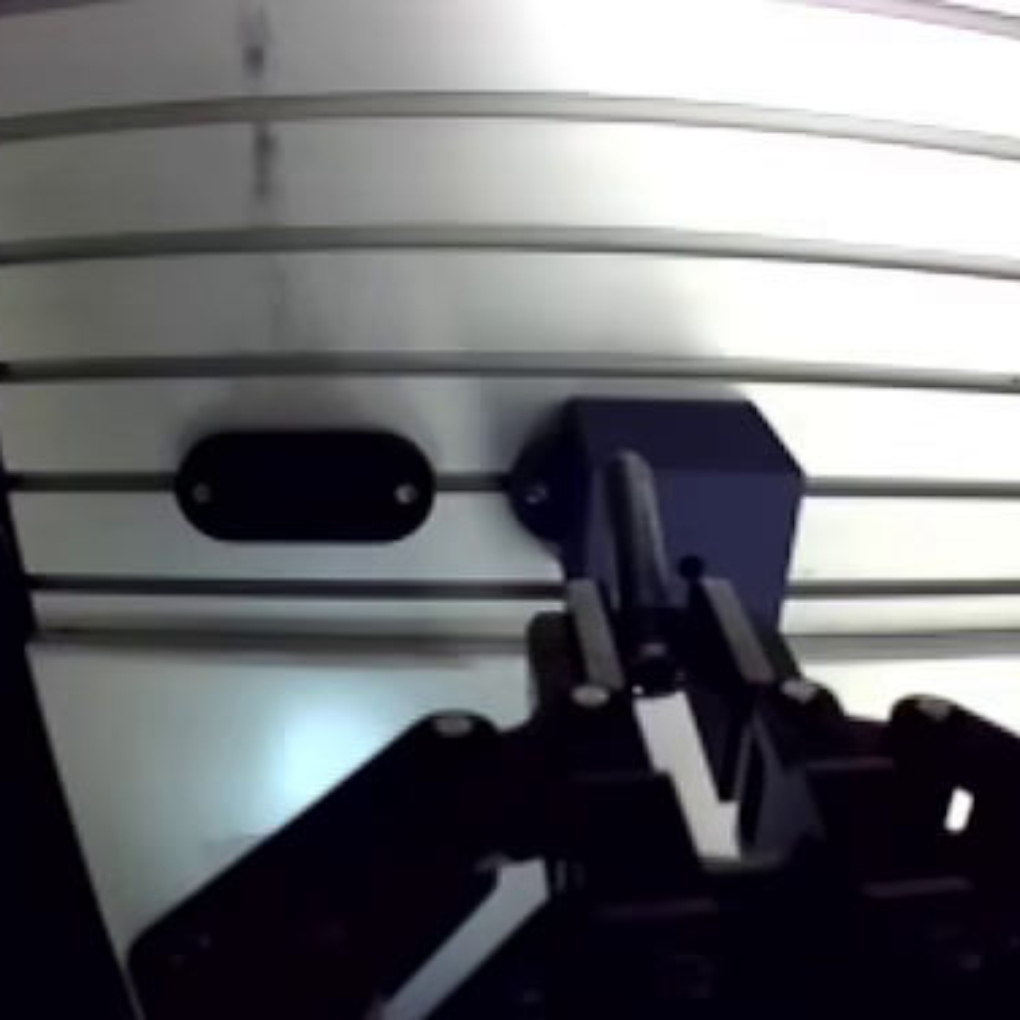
The physical length of the black oval holder at (269, 486) comes to roughly 0.105m.
To fit around the black oval holder at (269, 486), the fingers should spread 0.042m.
